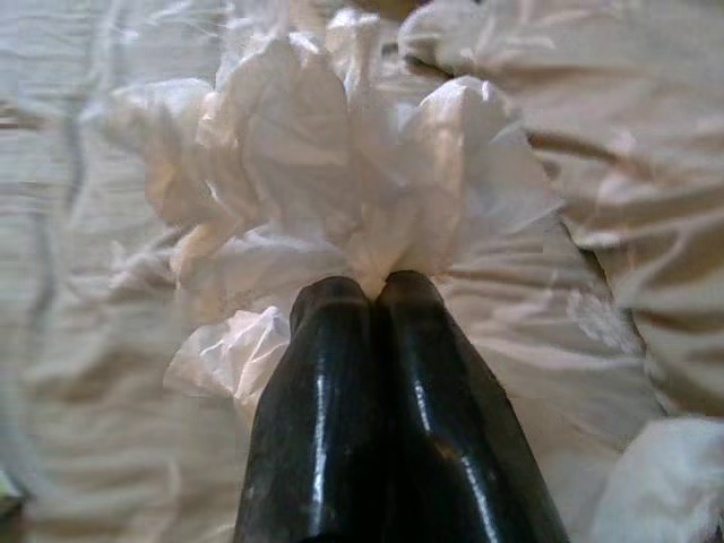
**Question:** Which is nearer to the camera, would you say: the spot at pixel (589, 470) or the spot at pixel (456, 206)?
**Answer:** spot at pixel (456, 206)

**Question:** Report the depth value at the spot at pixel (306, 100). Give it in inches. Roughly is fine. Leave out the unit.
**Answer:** 4

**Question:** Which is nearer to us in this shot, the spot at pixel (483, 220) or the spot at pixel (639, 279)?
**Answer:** spot at pixel (483, 220)

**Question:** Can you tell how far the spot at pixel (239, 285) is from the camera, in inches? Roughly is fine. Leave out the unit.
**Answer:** 5

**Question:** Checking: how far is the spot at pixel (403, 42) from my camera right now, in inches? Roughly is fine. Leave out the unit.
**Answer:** 20

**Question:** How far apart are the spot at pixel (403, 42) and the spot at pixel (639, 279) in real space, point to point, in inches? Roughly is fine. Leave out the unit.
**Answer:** 15

